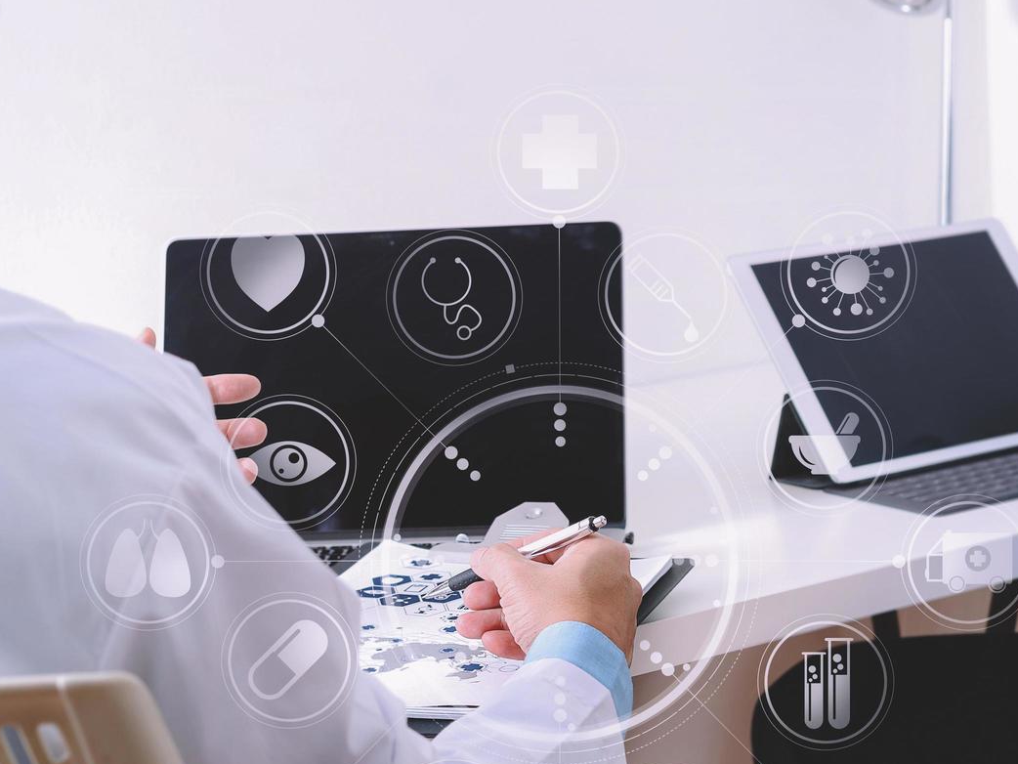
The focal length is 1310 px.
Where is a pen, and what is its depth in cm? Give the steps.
Position in the image: (530, 550)
Edge pixels: (425, 594), (604, 518)
Span in pixels = √((604 - 425)² + (594 - 518)²) = 194 px
True span ≈ 14.2 cm
Distance from the camera = focal length · true span / span in pixels = 1310 · 14.2 / 194 = 95.9 cm
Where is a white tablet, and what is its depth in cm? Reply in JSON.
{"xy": [906, 348], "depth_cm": 97.0}
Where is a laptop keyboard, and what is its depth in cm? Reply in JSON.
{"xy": [986, 477], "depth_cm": 96.0}
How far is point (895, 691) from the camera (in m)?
0.926
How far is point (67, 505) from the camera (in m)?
0.740
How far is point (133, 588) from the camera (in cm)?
77.2
